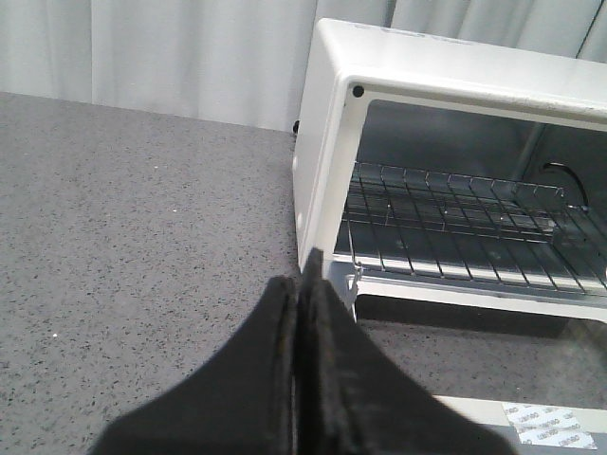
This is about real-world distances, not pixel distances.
**Work out how far the point at (x=470, y=409) is from the point at (x=181, y=377). Round it.**
19 cm or so.

**Please compute the straight-line distance between the point at (x=171, y=301) and the point at (x=1, y=334). Round it.**
Estimated: 12 cm.

**What's the distance from my viewpoint to the point at (x=293, y=295)? Round it.**
Approximately 11 cm.

**the depth at the point at (x=58, y=148)? Round it.**
The point at (x=58, y=148) sits about 58 cm away.

**Depth to the point at (x=319, y=110), please. Round it.**
38 cm.

